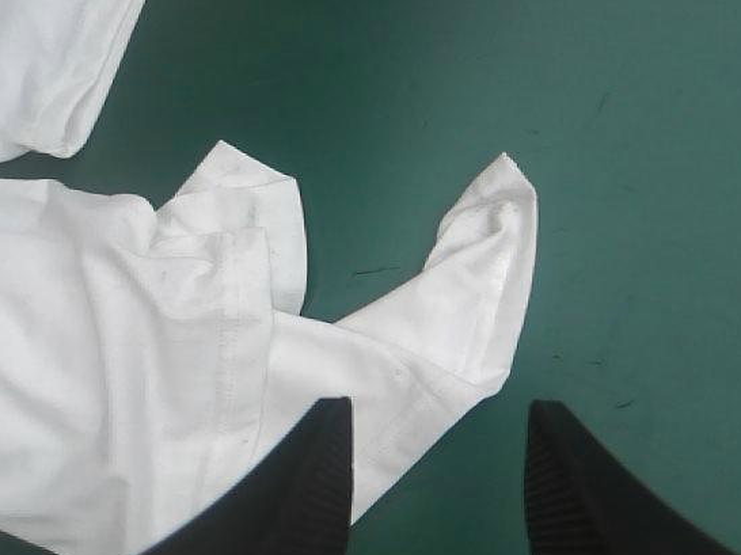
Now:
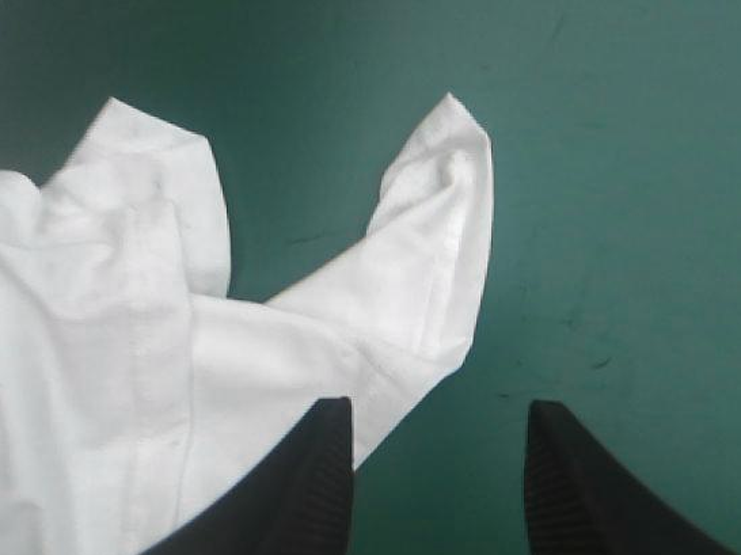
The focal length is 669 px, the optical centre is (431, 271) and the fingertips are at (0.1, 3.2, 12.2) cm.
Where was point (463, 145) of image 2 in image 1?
[513, 197]
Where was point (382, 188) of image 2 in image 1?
[439, 231]
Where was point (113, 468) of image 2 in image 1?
[191, 459]
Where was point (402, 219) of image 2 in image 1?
[455, 258]
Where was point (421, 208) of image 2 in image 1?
[472, 250]
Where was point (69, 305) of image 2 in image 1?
[176, 308]
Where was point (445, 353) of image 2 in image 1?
[486, 379]
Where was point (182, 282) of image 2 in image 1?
[267, 298]
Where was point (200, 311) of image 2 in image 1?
[279, 324]
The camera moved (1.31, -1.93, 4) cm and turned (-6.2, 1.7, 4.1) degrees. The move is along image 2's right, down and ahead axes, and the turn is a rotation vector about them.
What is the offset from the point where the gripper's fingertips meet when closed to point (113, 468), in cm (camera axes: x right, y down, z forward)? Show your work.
Same point in image 1: (191, 459)
Lens distortion: small
Without the rotation = (191, 459) rotated by (6.2, -1.7, -4.1) degrees = (186, 401)
Parallax in x = 186 - 113 = 73 px
Pixels from centre = 186 - 431 = -245 px
Depth = (focal length * move right - pixels from centre * move ahead) / parallax = (669 * 1.31 - (-245) * 4) / 73 = (876.39 - (-980)) / 73 = 1856.39 / 73 = 25.4 cm
Right of the camera = (x - centre x) * depth / focal length = (113 - 431) * 25.4 / 669 = -12.1 cm
Down from the camera = (y - centre y) * depth / focal length = (468 - 271) * 25.4 / 669 = 7.5 cm
Offset = (right, down, depth) - fingertips = (-12.1, 7.5, 25.4) - (0.1, 3.2, 12.2) = (-12.2, 4.3, 13.2) cm
Would the fingertips close on that exact spot? no
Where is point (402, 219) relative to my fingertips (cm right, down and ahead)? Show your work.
Same point in image 1: (455, 258)
Lens distortion: small
Without the rotation = (455, 258) rotated by (6.2, -1.7, -4.1) degrees = (432, 184)
Parallax in y = 184 - 219 = -35 px
Pixels from centre = 184 - 271 = -87 px
Depth = (focal length * move down - pixels from centre * move ahead) / parallax = (669 * (-1.93) - (-87) * 4) / (-35) = (-1291.17 - (-348)) / (-35) = -943.17 / (-35) = 26.9 cm
Right of the camera = (x - centre x) * depth / focal length = (402 - 431) * 26.9 / 669 = -1.2 cm
Down from the camera = (y - centre y) * depth / focal length = (219 - 271) * 26.9 / 669 = -2.1 cm
Offset = (right, down, depth) - fingertips = (-1.2, -2.1, 26.9) - (0.1, 3.2, 12.2) = (-1.3, -5.3, 14.7) cm
Would the fingertips close on that exact spot? no
